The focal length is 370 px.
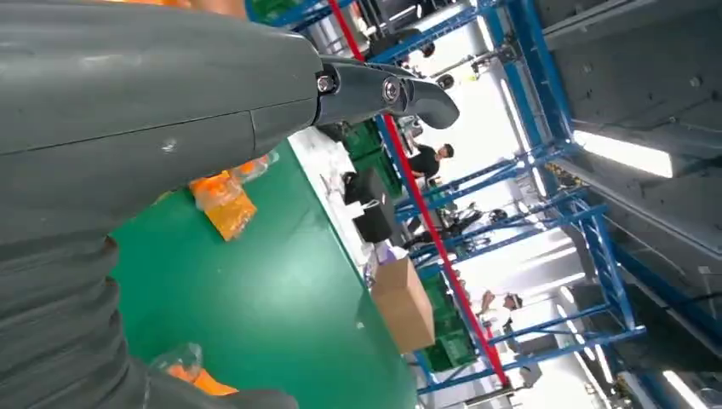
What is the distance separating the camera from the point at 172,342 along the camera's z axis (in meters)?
0.404

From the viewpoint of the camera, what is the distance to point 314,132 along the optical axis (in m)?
1.144
